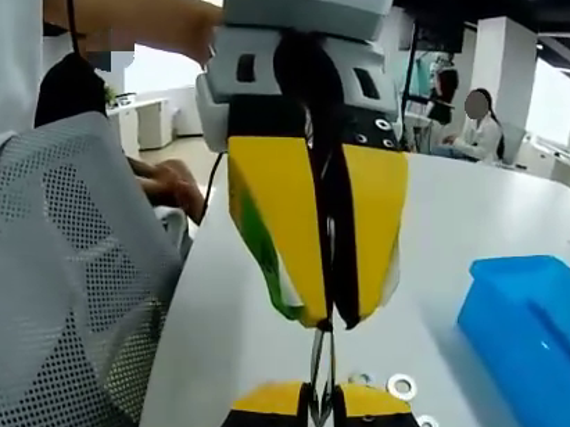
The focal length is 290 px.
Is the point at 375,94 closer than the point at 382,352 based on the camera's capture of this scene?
Yes

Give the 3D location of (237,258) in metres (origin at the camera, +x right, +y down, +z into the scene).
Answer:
(-0.043, 0.040, 0.263)

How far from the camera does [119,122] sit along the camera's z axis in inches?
109.26

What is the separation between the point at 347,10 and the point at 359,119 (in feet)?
0.22

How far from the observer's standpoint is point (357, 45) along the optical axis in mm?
122

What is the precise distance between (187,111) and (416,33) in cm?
346.5

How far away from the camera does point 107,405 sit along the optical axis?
5.20 inches

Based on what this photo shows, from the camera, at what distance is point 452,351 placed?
0.16 m

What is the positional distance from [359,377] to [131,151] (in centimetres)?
362.3

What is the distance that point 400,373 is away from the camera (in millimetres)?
151

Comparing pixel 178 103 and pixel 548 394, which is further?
pixel 178 103

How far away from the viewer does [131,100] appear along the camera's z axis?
3.75m

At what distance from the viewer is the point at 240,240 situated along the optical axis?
0.960 ft

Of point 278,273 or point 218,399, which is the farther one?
point 218,399

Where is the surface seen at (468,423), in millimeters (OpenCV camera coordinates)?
(102, 118, 110)

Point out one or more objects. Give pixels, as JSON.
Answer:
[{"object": "mesh chair", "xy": [17, 330]}, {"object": "tweezers", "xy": [318, 377]}]

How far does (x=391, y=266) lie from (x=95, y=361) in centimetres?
19.1

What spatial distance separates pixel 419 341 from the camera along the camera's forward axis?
17.3 centimetres
